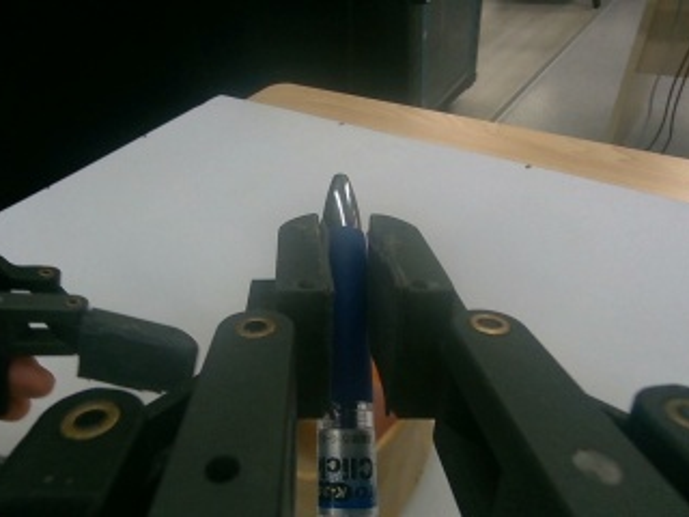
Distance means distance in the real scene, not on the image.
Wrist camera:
The segment joining point <296, 31> and point <528, 354> has a length of fifty-two inches.
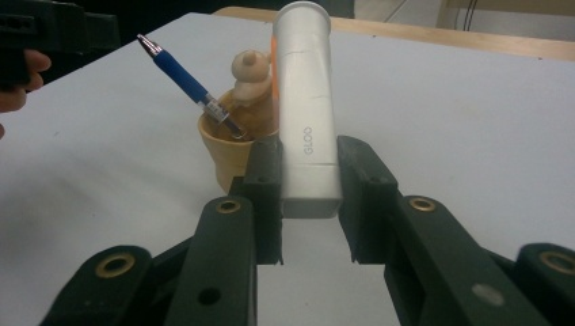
The segment joining point <221, 49> and point <265, 48> has a length of three inches.
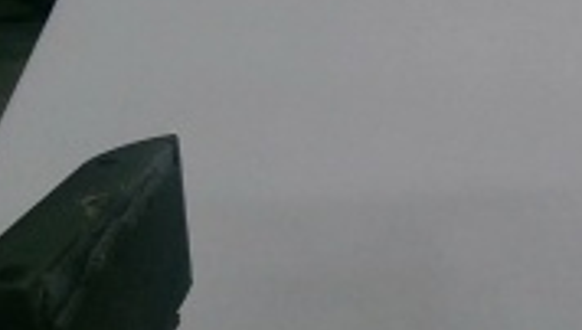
The segment joining point <371, 21> and point <14, 145> has a length of five inches.
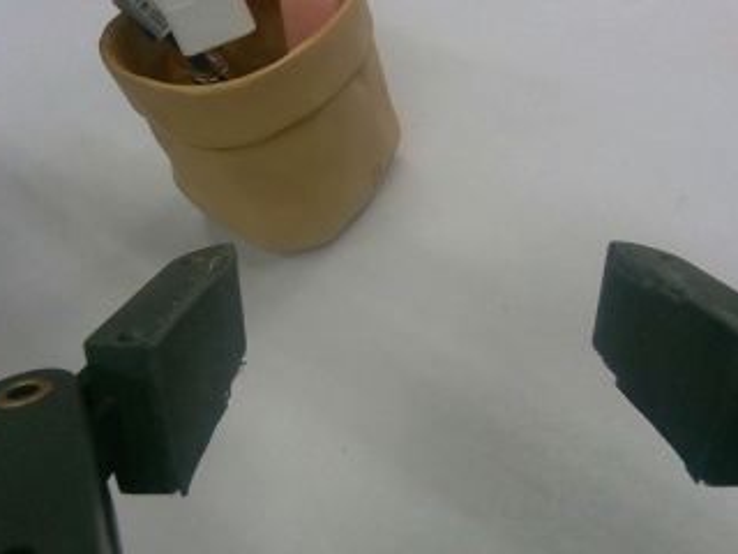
The segment joining point <204, 227> and point <699, 211> has a length of seven inches.
